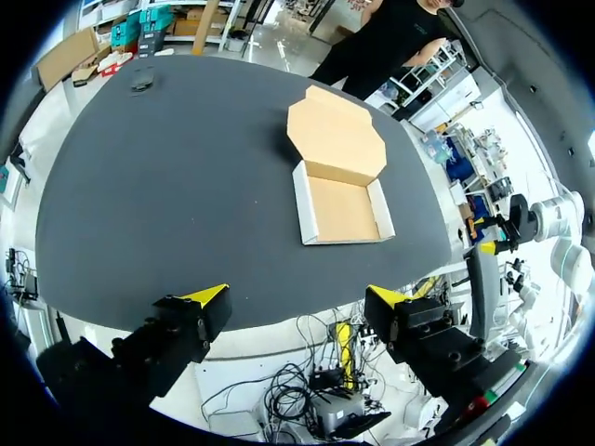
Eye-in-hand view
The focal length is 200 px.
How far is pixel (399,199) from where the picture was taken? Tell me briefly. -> Pixel (399,199) sits 49.9 centimetres from the camera.
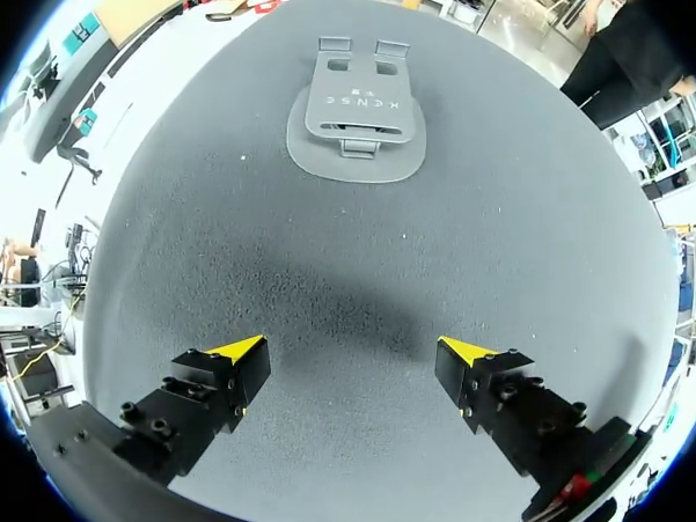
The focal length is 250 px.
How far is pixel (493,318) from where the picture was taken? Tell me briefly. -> Pixel (493,318) sits 12.1 centimetres from the camera.
